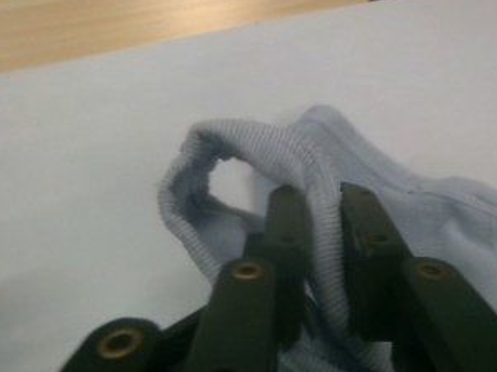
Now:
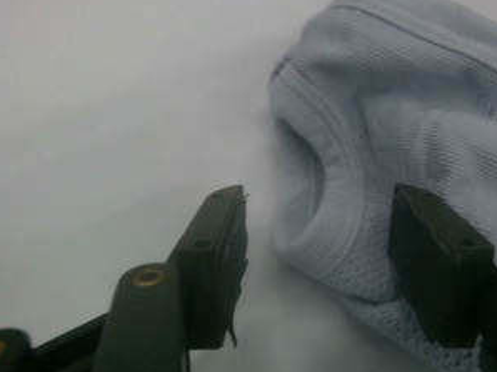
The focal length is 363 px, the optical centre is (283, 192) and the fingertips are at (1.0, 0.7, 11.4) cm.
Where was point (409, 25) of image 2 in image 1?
[341, 142]
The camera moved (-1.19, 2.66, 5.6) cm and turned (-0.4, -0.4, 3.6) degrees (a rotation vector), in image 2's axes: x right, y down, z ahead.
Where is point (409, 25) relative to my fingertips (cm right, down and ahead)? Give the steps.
Match in image 1: (341, 142)
Lens distortion: small
Without the rotation = (341, 142) rotated by (0.4, 0.4, -3.6) degrees = (340, 136)
Parallax in y = 136 - 25 = 111 px
Pixels from centre = 136 - 192 = -56 px
Depth = (focal length * move down - pixels from centre * move ahead) / parallax = (363 * 2.66 - (-56) * 5.6) / 111 = (965.58 - (-313.6)) / 111 = 1279.18 / 111 = 11.5 cm
Right of the camera = (x - centre x) * depth / focal length = (409 - 283) * 11.5 / 363 = 4.0 cm
Down from the camera = (y - centre y) * depth / focal length = (25 - 192) * 11.5 / 363 = -5.3 cm
From the fingertips = (right, down, depth) - fingertips = (4.0, -5.3, 11.5) - (1.0, 0.7, 11.4) = (3.0, -6.0, 0.1) cm
Between the fingers? no
